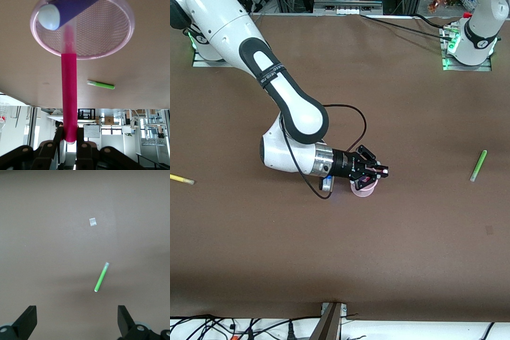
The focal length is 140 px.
**How do the point at (66, 51) and the point at (111, 64) compare, which is closer to the camera?**
point at (66, 51)

**How far does the magenta pen seen at (69, 96) lie from the point of view of this shot? [cm]**
13

**which one closer to camera, the point at (166, 68) or the point at (123, 162)?**
point at (123, 162)

**Give the depth of the point at (140, 101) relative to the camera. [cm]**
89

